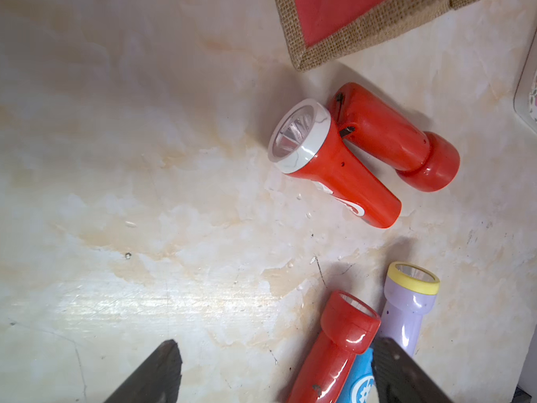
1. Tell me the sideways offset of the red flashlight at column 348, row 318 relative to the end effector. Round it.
right: 0.06 m
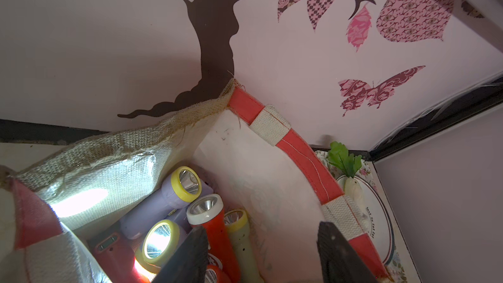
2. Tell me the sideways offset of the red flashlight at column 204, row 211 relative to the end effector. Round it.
left: 0.07 m
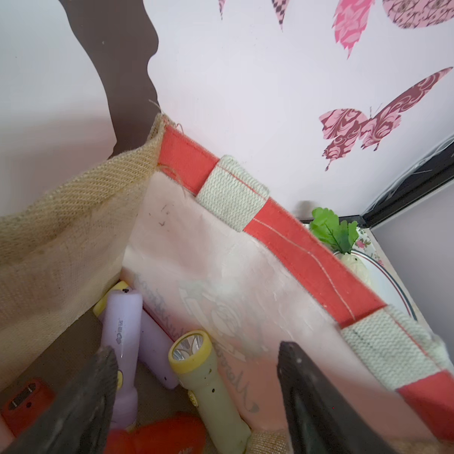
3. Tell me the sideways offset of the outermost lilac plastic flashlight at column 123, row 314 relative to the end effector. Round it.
left: 0.07 m
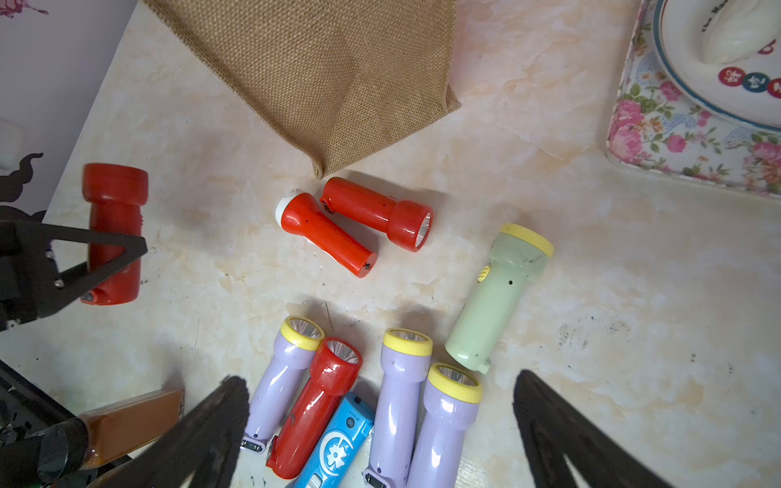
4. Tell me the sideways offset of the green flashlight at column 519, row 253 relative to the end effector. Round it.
right: 0.12 m
